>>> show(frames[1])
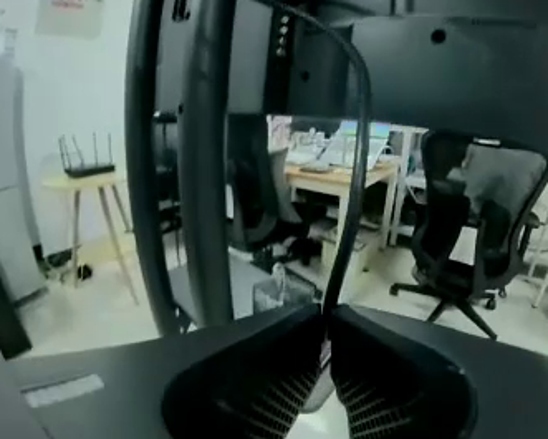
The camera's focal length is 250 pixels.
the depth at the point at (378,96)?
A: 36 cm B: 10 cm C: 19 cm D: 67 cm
C
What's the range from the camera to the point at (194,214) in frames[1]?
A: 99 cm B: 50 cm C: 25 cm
C
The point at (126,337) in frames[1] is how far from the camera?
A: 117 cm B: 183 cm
A
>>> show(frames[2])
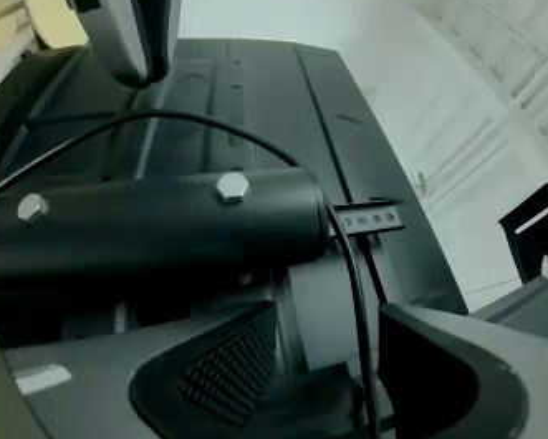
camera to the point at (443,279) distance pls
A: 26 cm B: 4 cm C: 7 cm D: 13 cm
A
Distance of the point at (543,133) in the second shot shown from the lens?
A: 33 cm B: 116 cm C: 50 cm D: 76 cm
D
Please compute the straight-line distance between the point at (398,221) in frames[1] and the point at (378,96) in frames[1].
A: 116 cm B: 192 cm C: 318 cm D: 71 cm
B
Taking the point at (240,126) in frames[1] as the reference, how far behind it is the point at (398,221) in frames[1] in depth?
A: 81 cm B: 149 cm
A
